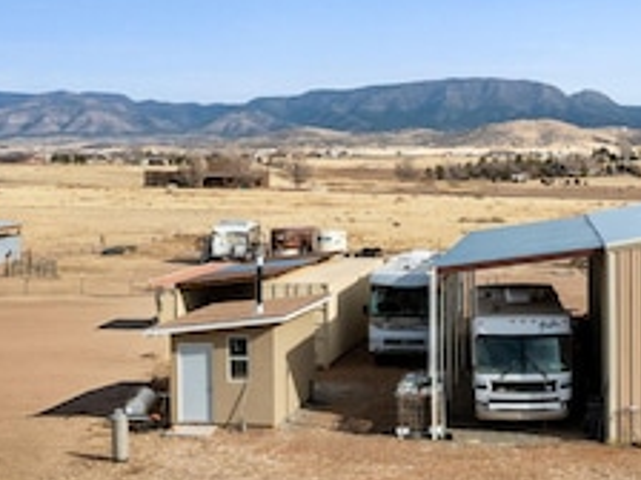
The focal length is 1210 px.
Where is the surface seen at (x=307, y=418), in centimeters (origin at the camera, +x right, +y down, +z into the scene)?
(-21, 349, 2392)

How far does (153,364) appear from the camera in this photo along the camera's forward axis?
3020 centimetres

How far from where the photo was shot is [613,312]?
67.5 feet

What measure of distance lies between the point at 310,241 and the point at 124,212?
31.3 metres

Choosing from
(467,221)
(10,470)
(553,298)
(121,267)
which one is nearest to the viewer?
(10,470)

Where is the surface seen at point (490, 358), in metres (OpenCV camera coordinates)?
(3.15, 2.20, 22.17)

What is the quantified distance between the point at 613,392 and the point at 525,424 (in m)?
2.25

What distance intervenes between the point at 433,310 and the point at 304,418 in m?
3.88

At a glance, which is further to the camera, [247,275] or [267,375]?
[247,275]

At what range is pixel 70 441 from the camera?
2274cm

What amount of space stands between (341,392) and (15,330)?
524 inches

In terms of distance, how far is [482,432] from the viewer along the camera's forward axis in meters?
22.0

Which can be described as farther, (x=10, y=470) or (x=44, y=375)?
(x=44, y=375)

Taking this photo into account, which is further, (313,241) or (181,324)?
(313,241)

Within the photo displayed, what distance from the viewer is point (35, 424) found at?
24187mm

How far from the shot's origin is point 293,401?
2428 centimetres

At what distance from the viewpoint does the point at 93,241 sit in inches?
2493

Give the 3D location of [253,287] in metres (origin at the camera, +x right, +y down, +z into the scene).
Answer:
(-1.68, 1.22, 31.70)

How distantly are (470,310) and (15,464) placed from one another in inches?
492

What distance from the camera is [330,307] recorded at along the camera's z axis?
29473 millimetres

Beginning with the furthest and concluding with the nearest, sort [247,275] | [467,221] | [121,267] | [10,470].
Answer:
[467,221] > [121,267] > [247,275] > [10,470]

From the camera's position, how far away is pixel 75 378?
94.1 ft

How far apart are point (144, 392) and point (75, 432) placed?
1.57 m
